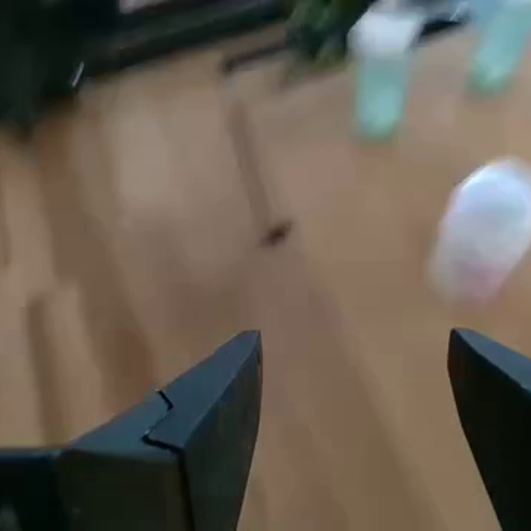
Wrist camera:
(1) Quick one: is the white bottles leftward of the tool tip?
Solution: no
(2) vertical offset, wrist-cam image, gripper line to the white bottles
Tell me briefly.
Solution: Just 9 millimeters up.
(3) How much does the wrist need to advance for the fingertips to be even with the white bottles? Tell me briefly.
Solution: The white bottles: 70 millimeters.
